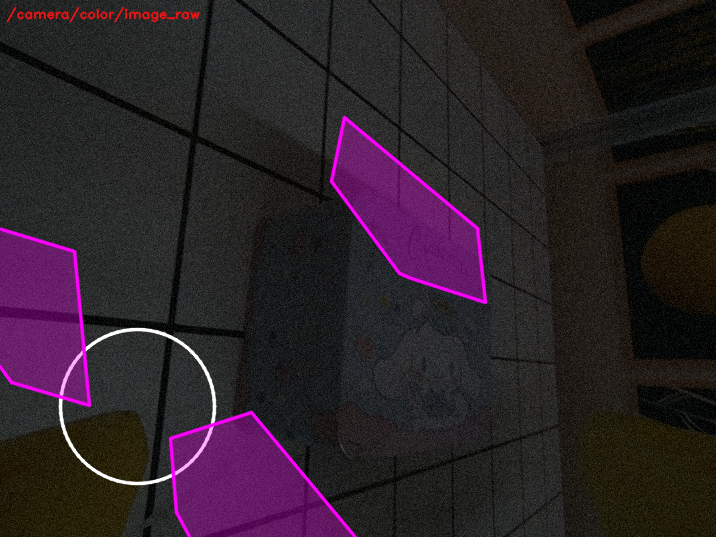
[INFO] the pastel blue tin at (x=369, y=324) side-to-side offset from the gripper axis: 0.5 centimeters to the right.
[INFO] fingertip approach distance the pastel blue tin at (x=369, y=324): 10.9 centimeters.
